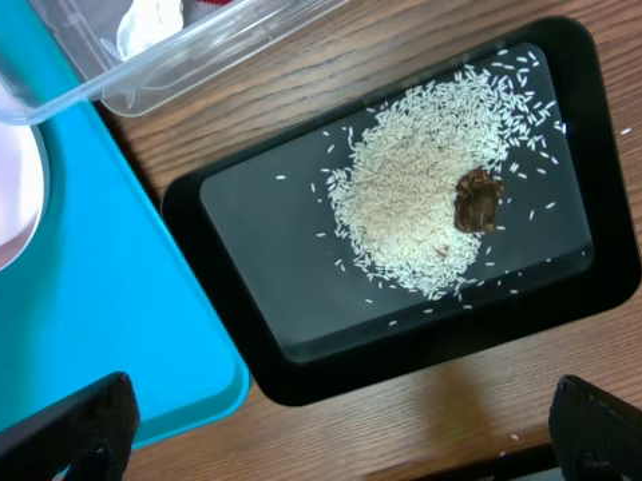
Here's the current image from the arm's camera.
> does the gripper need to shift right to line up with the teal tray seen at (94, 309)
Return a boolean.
False
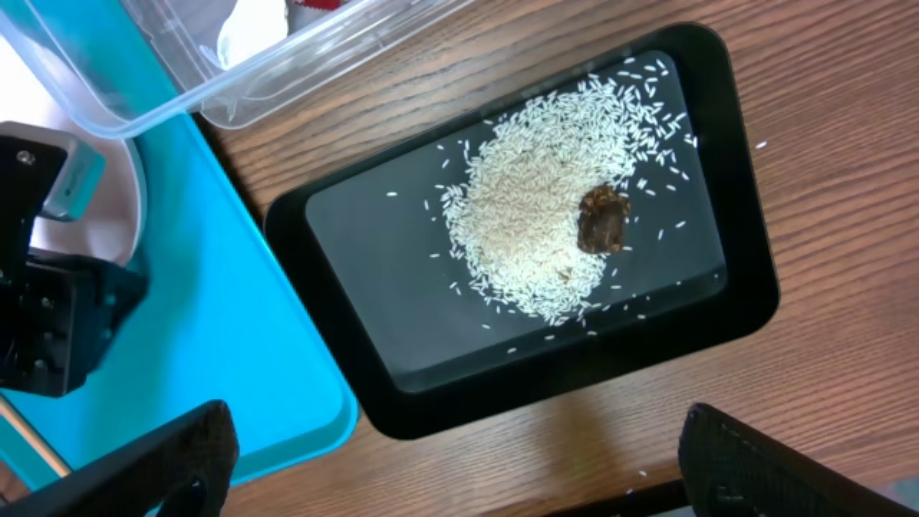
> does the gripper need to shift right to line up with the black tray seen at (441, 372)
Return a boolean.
False
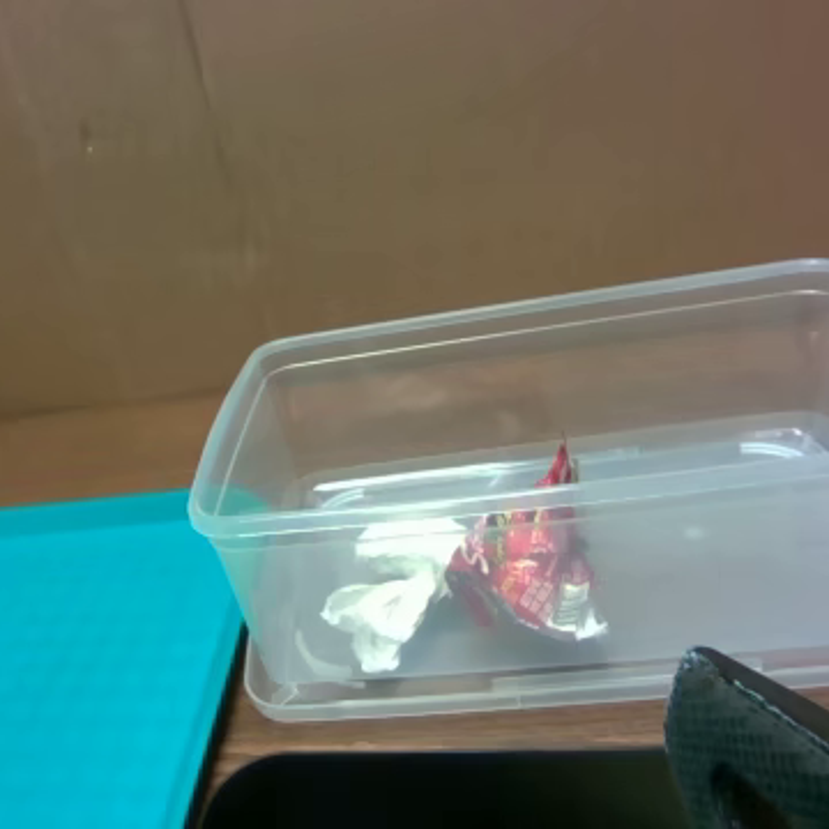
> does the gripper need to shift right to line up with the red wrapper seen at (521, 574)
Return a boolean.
True
